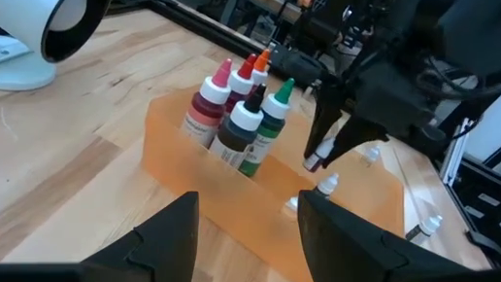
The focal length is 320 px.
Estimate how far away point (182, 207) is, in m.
0.090
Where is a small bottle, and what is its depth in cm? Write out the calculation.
Location: (312, 162)
Endpoints: (306, 169), (334, 138)
Apparent span = √((334 - 306)² + (169 - 138)²) = 42 px
Physical span ≈ 4.9 cm
Depth = focal length × physical span / apparent span = 320 × 4.9 / 42 = 37.3 cm
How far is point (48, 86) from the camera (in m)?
0.370
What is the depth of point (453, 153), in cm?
66.0
